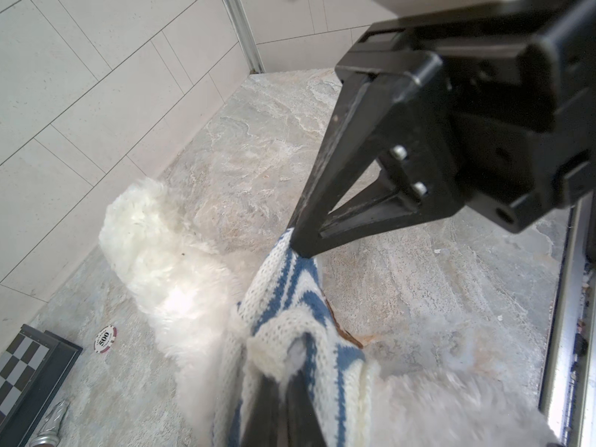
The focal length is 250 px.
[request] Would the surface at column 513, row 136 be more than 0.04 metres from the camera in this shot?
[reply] Yes.
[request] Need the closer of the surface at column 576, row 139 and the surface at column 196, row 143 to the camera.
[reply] surface at column 576, row 139
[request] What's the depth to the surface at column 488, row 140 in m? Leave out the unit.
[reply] 0.090
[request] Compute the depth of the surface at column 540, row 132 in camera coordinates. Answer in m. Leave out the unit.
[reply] 0.075
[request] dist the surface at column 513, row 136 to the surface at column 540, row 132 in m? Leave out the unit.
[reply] 0.006
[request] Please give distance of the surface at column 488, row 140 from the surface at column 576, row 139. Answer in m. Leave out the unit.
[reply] 0.020
